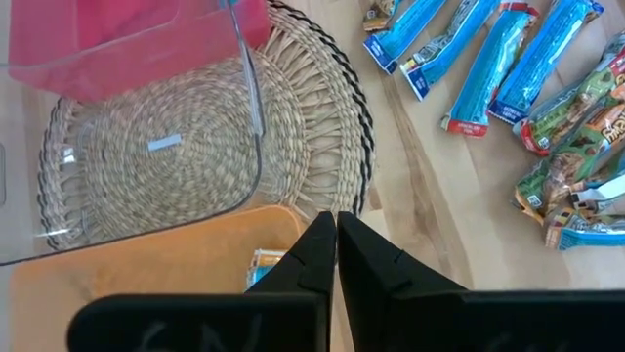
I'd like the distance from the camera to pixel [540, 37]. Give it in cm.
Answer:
27 cm
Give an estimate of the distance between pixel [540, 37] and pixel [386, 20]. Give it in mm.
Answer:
132 mm
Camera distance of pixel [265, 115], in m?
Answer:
0.32 m
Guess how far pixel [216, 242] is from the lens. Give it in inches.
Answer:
12 in
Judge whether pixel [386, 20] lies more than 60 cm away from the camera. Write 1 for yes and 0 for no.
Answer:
0
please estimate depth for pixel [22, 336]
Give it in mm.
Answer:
298 mm
